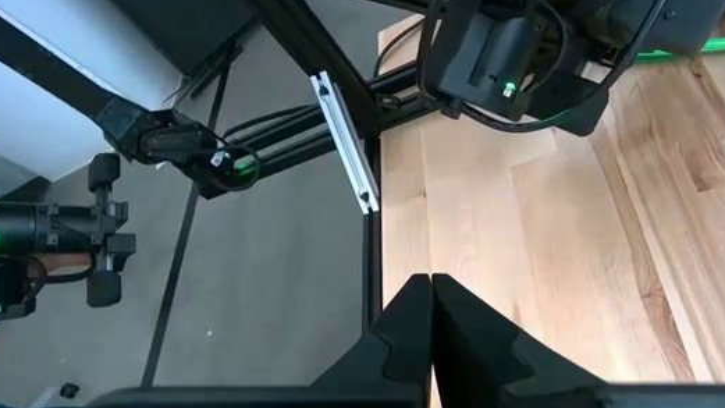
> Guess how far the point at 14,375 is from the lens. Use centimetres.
244 centimetres.
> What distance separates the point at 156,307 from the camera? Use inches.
It's 82 inches away.
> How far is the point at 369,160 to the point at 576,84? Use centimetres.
approx 26 centimetres
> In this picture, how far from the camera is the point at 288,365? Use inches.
It's 60 inches away.
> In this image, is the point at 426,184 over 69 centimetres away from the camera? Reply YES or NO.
NO
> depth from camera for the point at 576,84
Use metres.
The camera is 0.32 metres from the point at 576,84.
